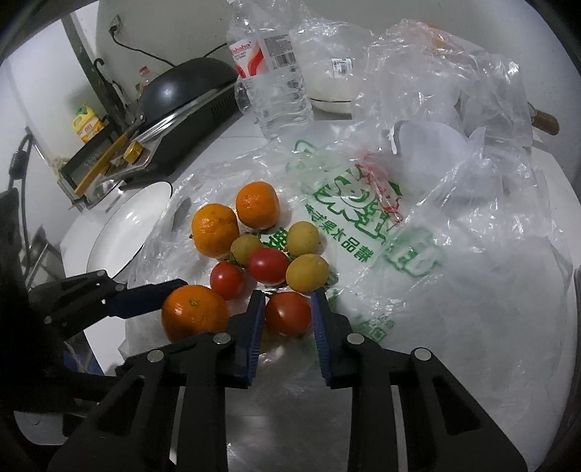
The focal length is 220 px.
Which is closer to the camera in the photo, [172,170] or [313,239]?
[313,239]

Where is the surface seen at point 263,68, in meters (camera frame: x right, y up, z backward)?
(-0.025, 0.175, -0.183)

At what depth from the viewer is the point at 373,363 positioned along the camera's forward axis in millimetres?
63

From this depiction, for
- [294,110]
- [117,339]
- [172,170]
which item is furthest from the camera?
[172,170]

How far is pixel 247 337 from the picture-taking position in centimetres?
8.1

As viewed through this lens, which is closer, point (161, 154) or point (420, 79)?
point (420, 79)

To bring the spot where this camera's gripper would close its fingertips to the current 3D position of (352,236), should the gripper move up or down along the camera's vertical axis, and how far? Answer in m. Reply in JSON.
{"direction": "up", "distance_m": 0.037}

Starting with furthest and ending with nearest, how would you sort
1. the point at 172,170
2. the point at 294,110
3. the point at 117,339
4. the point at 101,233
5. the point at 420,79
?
the point at 172,170 → the point at 101,233 → the point at 294,110 → the point at 117,339 → the point at 420,79

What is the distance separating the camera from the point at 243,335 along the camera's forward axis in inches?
3.23

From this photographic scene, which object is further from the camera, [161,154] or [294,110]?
[161,154]

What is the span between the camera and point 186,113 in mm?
360

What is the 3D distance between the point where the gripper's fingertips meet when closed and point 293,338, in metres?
0.03

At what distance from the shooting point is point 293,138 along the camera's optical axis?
0.20 meters

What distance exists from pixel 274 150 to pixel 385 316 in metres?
0.17

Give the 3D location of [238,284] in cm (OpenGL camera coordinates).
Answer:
(-3.4, -3.3, -15.1)

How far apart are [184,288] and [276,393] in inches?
3.34

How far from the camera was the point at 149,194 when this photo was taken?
0.30 m

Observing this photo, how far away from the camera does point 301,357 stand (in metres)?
0.12

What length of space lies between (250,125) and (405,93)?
1.107 ft

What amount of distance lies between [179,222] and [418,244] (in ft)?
0.65

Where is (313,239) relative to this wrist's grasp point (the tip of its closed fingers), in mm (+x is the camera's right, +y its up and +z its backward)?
(17, 35, -25)

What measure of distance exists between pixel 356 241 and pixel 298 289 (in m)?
0.06

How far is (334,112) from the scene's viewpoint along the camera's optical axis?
0.964ft

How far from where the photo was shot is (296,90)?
213mm

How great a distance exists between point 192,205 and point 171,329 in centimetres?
12.0

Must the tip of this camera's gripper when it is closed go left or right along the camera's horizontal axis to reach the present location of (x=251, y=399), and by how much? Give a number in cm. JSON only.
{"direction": "left", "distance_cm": 2.4}

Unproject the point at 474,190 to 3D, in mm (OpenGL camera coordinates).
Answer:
(131, 33, -113)
